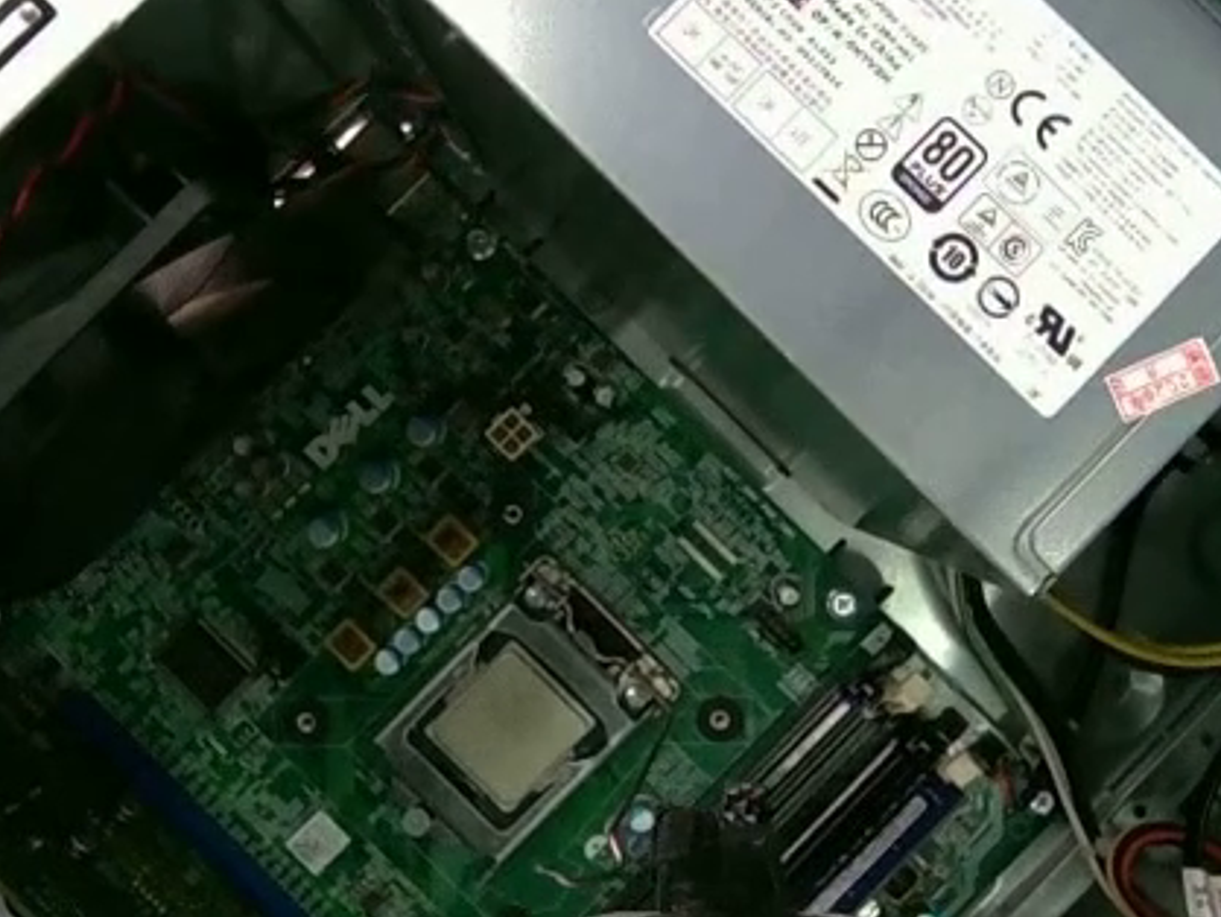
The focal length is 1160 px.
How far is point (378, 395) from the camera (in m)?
0.300
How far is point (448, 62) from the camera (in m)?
0.188
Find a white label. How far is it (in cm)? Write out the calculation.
Position in the image: (892, 62)
Endpoints: (846, 226), (1052, 12)
Size in pixels = sqrt((1052 - 846)^2 + (226 - 12)^2) = 297 px
Physical size ≈ 4.2 cm
Distance from the camera = focal length * physical size / size in pixels = 1160 * 4.2 / 297 = 16.4 cm
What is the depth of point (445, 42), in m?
0.174
